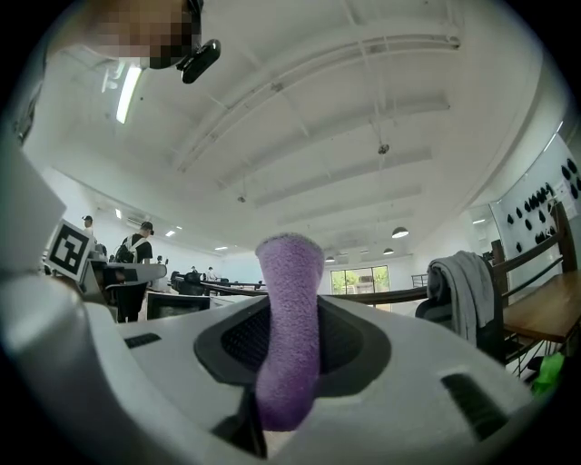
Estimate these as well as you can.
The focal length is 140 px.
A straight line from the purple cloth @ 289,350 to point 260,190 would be 14 feet long.
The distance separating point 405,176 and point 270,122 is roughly 12 feet.
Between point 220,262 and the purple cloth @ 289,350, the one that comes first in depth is the purple cloth @ 289,350.
